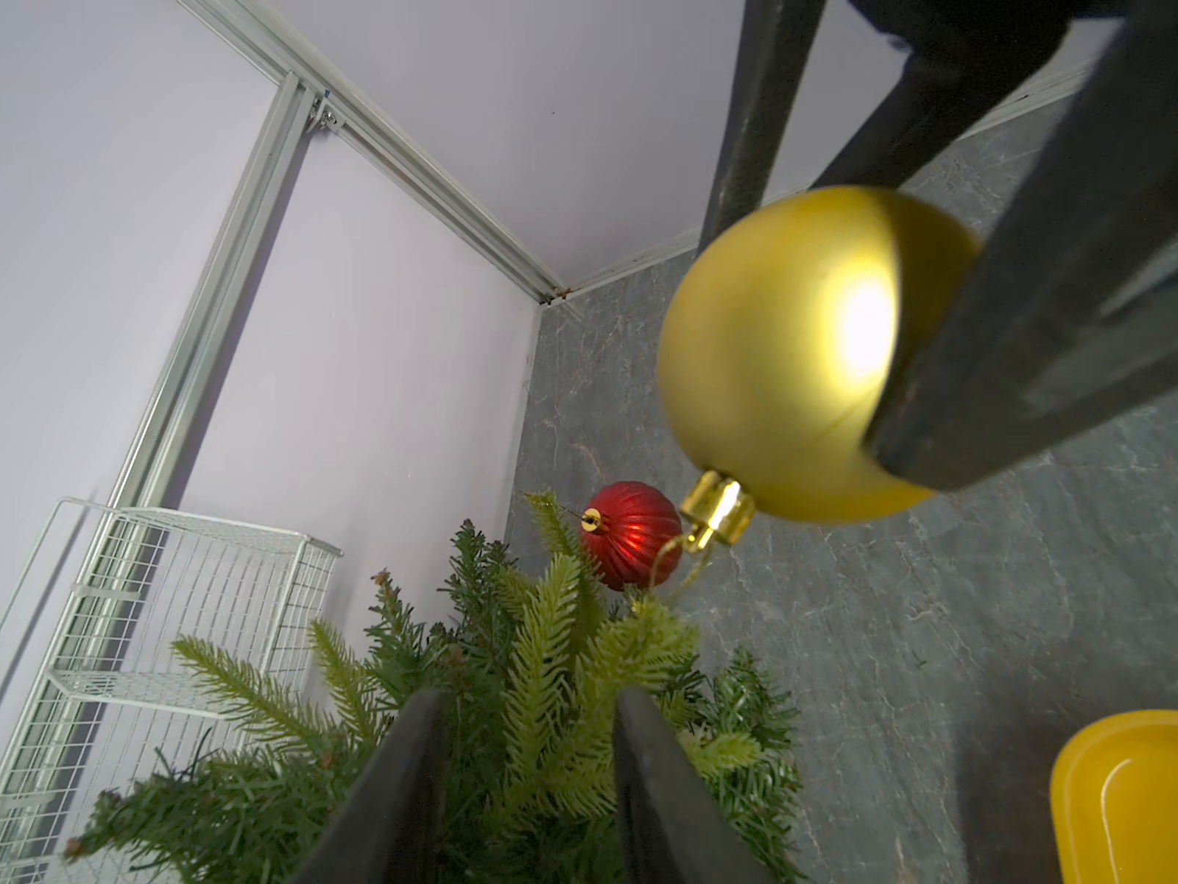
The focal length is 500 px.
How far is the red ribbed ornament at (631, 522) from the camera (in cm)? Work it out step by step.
Real size ≈ 5.1 cm
Edge pixels: (602, 572), (653, 487)
Size in the image = √((653 - 602)² + (572 - 487)²) = 99 px
Depth = focal length · real size / size in the image = 500 · 5.1 / 99 = 25.8 cm
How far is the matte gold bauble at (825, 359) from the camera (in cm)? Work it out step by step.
Real size ≈ 5.0 cm
Edge pixels: (798, 196), (853, 520)
Size in the image = √((853 - 798)² + (520 - 196)²) = 329 px
Depth = focal length · real size / size in the image = 500 · 5.0 / 329 = 7.6 cm
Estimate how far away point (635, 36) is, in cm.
44.9
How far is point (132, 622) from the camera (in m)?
0.40
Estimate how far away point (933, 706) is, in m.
0.32
